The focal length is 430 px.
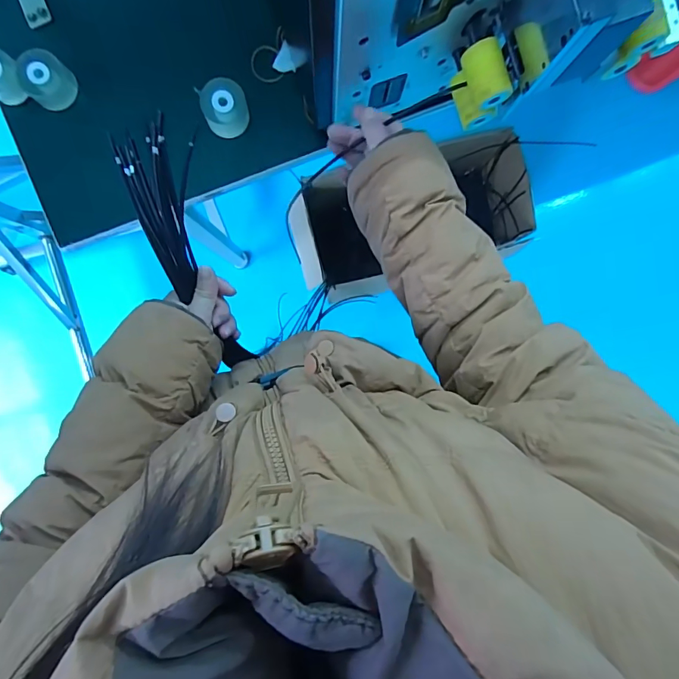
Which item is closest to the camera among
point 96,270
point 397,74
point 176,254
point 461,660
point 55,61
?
point 461,660

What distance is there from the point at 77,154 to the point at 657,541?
2.289 feet

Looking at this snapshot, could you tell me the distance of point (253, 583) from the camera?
0.086m

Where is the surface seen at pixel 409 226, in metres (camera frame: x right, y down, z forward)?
(0.064, -0.102, 0.400)

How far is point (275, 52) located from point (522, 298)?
44.0cm

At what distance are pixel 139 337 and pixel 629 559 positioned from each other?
14.42 inches

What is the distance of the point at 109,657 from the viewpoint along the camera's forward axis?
0.267 feet

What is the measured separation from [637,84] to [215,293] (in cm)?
148.1

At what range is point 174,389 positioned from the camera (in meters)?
0.372

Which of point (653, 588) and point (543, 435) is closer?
point (653, 588)

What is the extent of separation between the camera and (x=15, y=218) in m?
1.005

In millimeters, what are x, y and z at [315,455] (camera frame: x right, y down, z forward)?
(-12, 60, 215)

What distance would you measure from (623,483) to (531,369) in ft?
0.451

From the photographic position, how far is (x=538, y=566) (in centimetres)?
17.0

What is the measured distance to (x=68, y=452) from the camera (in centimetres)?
34.0

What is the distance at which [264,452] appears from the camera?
226mm

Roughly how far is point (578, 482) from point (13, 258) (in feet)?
3.871

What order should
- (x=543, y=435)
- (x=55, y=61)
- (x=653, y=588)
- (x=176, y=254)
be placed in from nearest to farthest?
(x=653, y=588)
(x=543, y=435)
(x=176, y=254)
(x=55, y=61)

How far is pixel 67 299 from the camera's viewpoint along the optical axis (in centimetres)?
113.8

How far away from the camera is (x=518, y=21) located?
1.379 ft

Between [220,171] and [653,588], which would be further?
[220,171]

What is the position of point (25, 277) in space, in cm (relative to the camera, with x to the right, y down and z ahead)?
(-74.6, -14.5, 101.4)

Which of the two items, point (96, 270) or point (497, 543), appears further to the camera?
point (96, 270)
